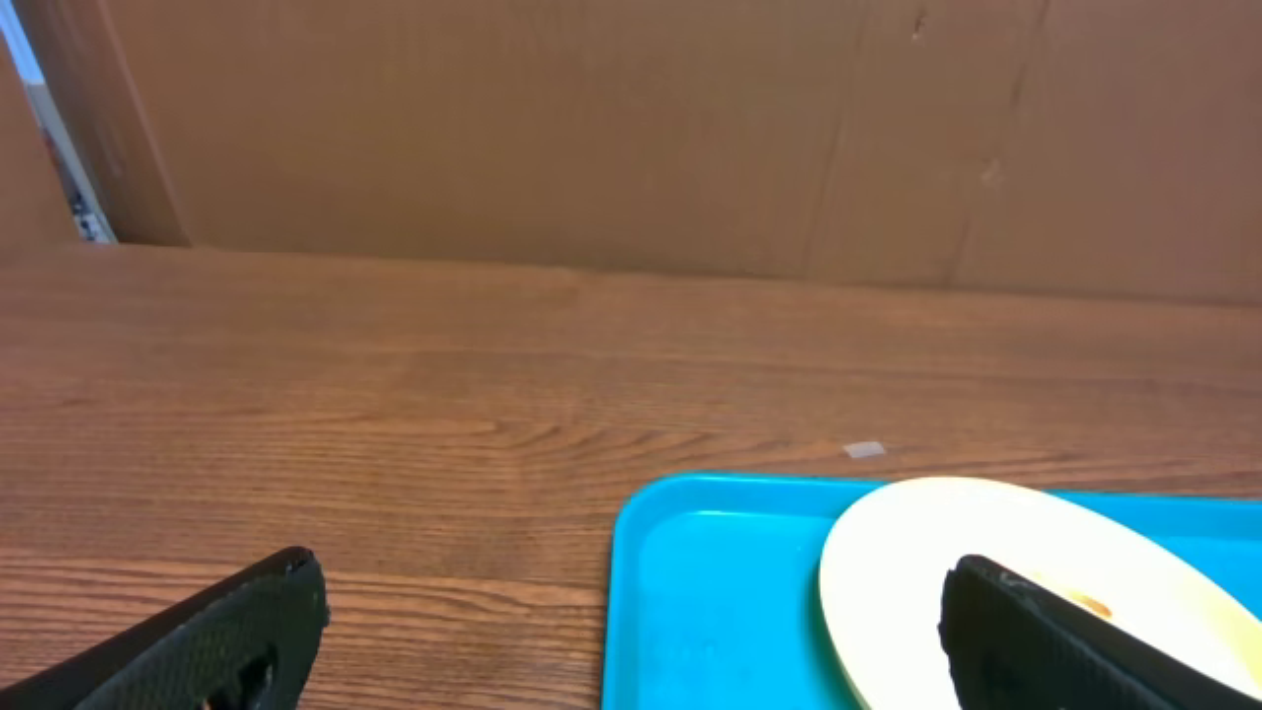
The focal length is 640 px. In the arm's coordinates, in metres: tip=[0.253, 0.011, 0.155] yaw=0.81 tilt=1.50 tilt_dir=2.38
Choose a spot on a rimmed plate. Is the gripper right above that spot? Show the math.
Rimmed plate: pixel (927, 572)
Spot straight below the gripper: below the image
Offset right in the image ≈ 0.154 m
Offset up in the image ≈ 0.153 m
Image right, in the arm's axes = (cos(yaw), sin(yaw)) = (cos(0.81), sin(0.81)) = (0.689, 0.724)
Image up, in the arm's axes = (-sin(yaw), cos(yaw)) = (-0.724, 0.689)
Move = offset right × image right + offset up × image up = 0.154 × (0.689, 0.724) + 0.153 × (-0.724, 0.689) = (-0.005, 0.217) m
Goal = tip + move = (0.253, 0.011) + (-0.005, 0.217) = (0.248, 0.228) m
Length of the move = √((-0.005)² + 0.217²) = 0.217 m
Lined up (within 0.02 m)? 0.217 ≥ 0.02, so no
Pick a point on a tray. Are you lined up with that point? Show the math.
Tray: pixel (712, 590)
Spot straight below the gripper: below the image
Offset right in the image ≈ 0.048 m
Offset up in the image ≈ 0.138 m
Image right, in the arm's axes = (cos(yaw), sin(yaw)) = (cos(0.81), sin(0.81)) = (0.689, 0.724)
Image up, in the arm's axes = (-sin(yaw), cos(yaw)) = (-0.724, 0.689)
Move = offset right × image right + offset up × image up = 0.048 × (0.689, 0.724) + 0.138 × (-0.724, 0.689) = (-0.067, 0.130) m
Goal = tip + move = (0.253, 0.011) + (-0.067, 0.130) = (0.186, 0.141) m
Length of the move = √((-0.067)² + 0.130²) = 0.146 m
Lined up (within 0.02 m)? 0.146 ≥ 0.02, so no
